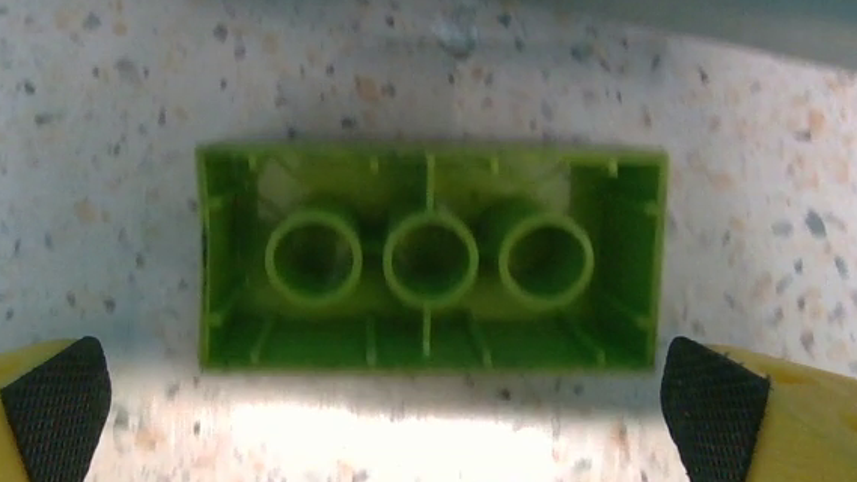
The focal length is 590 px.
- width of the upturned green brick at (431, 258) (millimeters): 32
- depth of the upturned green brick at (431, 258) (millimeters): 95
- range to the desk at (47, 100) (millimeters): 99
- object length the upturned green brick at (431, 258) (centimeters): 6.2
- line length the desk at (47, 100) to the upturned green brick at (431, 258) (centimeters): 7.0
